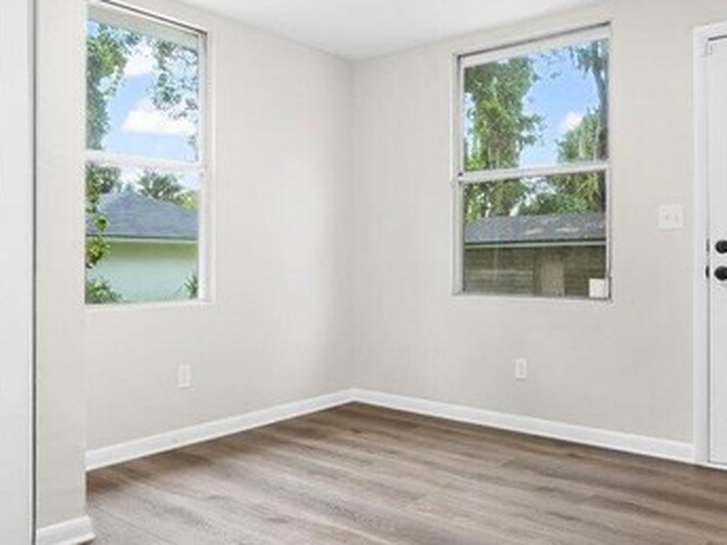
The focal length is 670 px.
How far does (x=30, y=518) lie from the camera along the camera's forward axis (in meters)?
2.52

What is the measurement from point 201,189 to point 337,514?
2140 millimetres

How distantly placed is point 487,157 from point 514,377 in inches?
56.6

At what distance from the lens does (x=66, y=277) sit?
2.60 m

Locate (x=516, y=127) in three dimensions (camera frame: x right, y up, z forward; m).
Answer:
(0.99, 0.93, 4.21)

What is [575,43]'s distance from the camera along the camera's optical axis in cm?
391

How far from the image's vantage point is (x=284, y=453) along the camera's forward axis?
374 cm

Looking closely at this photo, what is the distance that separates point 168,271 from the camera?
3968 millimetres

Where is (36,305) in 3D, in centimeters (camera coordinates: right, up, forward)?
(-117, -11, 252)

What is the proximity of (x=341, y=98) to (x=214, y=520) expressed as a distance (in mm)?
3160

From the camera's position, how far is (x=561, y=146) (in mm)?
4010

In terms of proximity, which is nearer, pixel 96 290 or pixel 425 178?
pixel 96 290

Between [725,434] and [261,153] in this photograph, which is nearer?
[725,434]

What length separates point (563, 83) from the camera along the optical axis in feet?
13.1

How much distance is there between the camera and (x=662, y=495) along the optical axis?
9.66 feet

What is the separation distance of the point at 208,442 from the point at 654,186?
2904 millimetres

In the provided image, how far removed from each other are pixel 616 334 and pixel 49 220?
2875mm

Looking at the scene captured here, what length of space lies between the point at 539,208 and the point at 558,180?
0.21 metres

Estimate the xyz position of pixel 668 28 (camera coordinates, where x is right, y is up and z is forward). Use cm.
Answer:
(165, 131, 345)

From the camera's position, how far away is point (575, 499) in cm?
293
